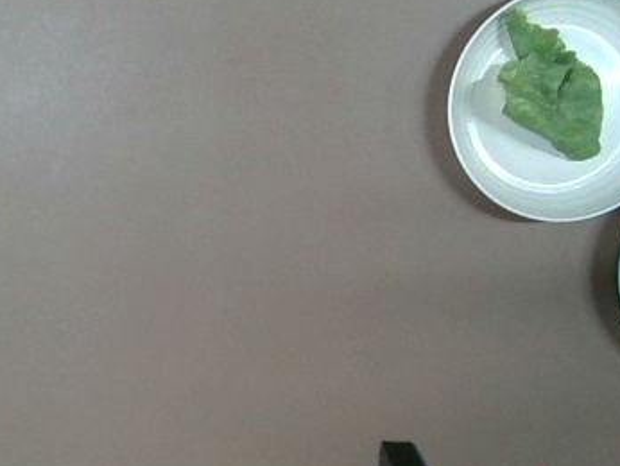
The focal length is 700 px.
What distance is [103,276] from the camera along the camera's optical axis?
2.032ft

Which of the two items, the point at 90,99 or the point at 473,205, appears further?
the point at 473,205

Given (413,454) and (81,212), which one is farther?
(81,212)

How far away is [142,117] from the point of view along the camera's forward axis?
599mm

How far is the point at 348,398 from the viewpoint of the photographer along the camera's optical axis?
0.662m

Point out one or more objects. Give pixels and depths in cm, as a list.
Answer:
- wrinkled green lettuce [556,92]: 60.4 cm

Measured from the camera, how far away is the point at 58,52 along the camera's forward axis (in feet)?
1.913

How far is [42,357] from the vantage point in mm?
626

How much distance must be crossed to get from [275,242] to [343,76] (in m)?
0.159

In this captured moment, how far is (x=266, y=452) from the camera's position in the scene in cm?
66.3

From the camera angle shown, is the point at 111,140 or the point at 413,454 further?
the point at 111,140

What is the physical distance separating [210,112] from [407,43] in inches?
7.13

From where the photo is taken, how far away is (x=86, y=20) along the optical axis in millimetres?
581

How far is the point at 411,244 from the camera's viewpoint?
2.110ft

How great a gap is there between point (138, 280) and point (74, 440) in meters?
0.169

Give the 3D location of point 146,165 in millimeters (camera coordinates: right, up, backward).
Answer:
(-147, 60, -606)

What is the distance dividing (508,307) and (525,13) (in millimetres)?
259

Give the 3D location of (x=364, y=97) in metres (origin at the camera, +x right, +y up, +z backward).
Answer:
(0.046, 0.119, -0.618)
